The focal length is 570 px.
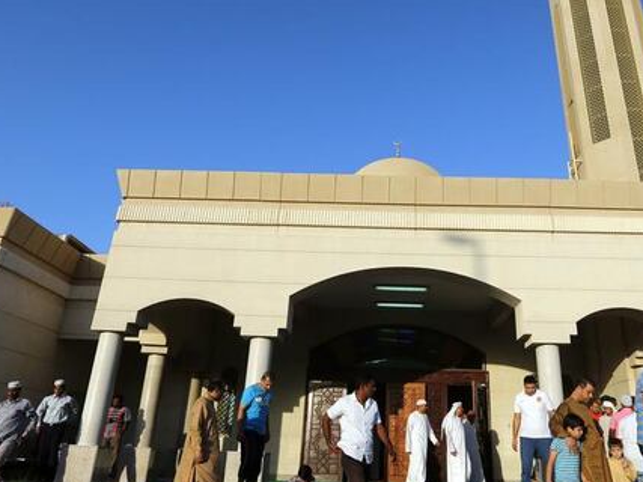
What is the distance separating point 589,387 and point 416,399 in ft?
24.3

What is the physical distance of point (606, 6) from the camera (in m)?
17.3

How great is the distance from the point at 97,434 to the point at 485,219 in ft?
25.0

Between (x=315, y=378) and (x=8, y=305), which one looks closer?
(x=8, y=305)

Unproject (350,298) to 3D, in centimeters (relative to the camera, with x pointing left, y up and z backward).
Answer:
(-71, -131, -1317)

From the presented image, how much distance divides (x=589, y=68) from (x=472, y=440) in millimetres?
12163

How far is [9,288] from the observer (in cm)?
1155

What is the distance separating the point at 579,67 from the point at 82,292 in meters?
15.4

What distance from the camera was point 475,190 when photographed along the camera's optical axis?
10.7 metres

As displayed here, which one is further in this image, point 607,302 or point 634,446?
point 607,302

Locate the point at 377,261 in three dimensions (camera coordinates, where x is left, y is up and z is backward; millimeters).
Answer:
(-1074, -366, -10602)

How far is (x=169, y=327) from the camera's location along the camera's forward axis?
1287 centimetres

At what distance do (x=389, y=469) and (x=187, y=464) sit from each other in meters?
7.44

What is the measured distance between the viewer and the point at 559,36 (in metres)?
18.8

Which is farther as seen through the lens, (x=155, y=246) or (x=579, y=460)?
(x=155, y=246)

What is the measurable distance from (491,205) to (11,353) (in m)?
9.51

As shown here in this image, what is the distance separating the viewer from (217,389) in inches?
273

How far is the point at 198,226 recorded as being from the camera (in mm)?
11084

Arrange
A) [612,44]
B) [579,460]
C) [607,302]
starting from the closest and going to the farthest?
1. [579,460]
2. [607,302]
3. [612,44]

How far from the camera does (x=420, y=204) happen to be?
10.8 m

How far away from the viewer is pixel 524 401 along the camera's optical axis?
820cm

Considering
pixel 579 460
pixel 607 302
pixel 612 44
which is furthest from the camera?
pixel 612 44

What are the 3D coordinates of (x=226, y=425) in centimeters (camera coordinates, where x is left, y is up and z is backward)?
(217, -437, -1433)
